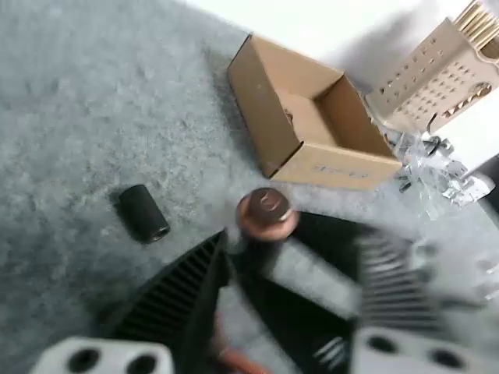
Can you estimate how wide the loose black sleeve at <143, 211> actually is?
Answer:
2.2 cm wide.
hey which is further back, the cardboard box at <256, 101> or the beige perforated rack at <437, 74>
Answer:
The more distant is the beige perforated rack.
So how long's the loose black sleeve at <143, 211>?
Answer:
Best guess, 3.6 cm.
For this image, determine the depth of the loose black sleeve at <143, 211>.
Answer:
Around 20.6 cm.
